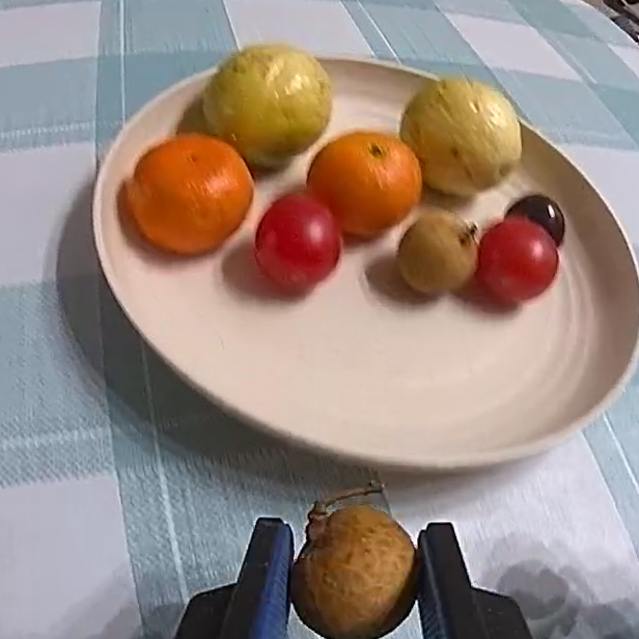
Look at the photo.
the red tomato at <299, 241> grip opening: 32 mm
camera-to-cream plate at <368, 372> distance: 226 mm
